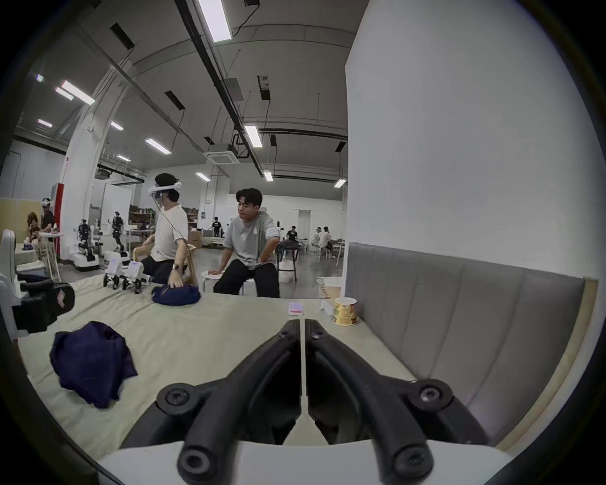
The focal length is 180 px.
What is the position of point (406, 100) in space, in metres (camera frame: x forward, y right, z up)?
(0.541, 0.460, 0.632)

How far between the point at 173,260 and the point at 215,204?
7.472 m

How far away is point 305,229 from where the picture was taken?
7.917 metres

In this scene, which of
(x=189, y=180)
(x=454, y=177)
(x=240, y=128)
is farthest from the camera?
(x=189, y=180)

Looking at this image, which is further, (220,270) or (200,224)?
(200,224)

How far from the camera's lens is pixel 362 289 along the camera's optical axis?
84.5cm

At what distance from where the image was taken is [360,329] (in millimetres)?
717

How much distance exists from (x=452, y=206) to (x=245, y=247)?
1503 millimetres

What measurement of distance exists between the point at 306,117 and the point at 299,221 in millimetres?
4302

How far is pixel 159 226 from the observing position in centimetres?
122.0

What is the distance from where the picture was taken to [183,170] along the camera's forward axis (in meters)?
7.422

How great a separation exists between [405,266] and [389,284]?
11.5 cm

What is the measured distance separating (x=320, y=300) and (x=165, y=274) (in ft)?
3.852

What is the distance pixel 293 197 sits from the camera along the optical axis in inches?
314.55

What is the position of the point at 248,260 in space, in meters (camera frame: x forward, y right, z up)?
(1.538, -0.483, -0.158)

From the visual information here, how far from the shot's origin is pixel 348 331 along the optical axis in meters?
0.705

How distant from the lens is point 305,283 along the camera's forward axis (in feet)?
10.953

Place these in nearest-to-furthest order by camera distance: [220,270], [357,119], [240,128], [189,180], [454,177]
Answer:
[454,177]
[357,119]
[220,270]
[240,128]
[189,180]

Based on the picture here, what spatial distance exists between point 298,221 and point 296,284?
5.013 metres

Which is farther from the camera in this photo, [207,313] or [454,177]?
[207,313]

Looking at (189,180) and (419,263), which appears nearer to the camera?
(419,263)

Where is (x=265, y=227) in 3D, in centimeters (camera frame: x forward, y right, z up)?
(151.9, -32.6, 13.4)

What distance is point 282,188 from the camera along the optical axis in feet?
26.262
